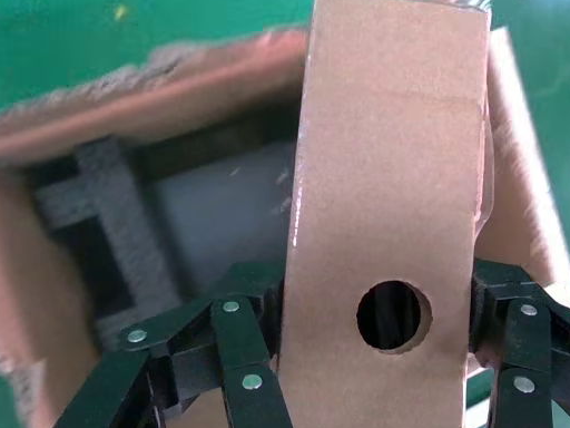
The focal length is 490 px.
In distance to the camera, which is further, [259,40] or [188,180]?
[188,180]

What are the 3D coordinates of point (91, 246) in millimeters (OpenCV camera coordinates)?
(-186, 33, 498)

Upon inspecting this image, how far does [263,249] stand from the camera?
595mm

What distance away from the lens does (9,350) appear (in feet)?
1.268

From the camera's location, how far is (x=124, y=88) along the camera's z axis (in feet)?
1.122

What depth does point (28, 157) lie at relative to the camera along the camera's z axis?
44.7cm

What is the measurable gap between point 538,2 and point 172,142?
485 mm

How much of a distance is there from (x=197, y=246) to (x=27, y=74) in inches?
9.59

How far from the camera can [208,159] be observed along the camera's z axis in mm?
588

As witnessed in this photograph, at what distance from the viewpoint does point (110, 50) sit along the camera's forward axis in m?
0.535

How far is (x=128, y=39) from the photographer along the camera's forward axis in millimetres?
536

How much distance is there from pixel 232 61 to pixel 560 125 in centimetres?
46.5

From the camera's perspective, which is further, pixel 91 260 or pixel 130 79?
pixel 91 260

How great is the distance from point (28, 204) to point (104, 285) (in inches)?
3.99

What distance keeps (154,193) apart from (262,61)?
0.796ft

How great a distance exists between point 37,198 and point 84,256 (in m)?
0.068

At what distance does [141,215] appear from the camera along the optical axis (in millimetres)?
488

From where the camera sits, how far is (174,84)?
37.1cm

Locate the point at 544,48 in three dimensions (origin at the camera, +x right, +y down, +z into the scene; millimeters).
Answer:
(333, -213, 593)

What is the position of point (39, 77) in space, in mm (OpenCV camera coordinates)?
(-245, -137, 529)

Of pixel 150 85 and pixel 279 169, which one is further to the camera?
pixel 279 169
